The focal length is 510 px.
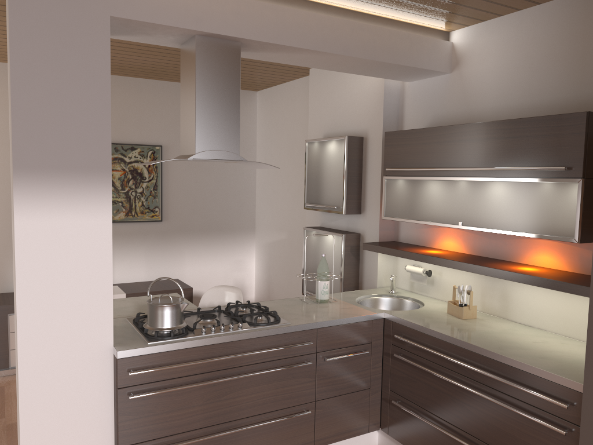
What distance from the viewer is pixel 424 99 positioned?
3.61 metres

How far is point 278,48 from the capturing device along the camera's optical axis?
2843 mm

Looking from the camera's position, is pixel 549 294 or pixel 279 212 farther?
pixel 279 212

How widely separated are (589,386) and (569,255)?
2.88 ft

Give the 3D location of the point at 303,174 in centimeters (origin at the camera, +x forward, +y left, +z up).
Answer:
(506, -7, 47)

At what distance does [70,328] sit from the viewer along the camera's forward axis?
7.67ft

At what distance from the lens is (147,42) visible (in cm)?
275

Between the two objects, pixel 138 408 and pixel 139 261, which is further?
pixel 139 261

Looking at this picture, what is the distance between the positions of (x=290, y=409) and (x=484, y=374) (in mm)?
1074

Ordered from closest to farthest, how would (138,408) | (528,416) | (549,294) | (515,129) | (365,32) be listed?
1. (528,416)
2. (138,408)
3. (515,129)
4. (549,294)
5. (365,32)

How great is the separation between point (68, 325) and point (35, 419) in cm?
44

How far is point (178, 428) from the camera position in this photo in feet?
8.39

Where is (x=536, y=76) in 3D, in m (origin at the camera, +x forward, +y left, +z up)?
(2.86, -1.34, 0.81)

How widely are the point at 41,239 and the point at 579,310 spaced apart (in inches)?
105

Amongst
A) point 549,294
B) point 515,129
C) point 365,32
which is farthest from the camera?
point 365,32

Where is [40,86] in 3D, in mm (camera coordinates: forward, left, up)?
(2194, 1095, 580)

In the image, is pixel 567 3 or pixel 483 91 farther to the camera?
pixel 483 91

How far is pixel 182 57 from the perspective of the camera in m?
2.78

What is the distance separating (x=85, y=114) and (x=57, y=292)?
0.81 meters

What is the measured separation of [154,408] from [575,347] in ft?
6.89

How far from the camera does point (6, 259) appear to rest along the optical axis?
4770 millimetres

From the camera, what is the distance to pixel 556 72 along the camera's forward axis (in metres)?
2.75

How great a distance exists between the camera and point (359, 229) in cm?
404
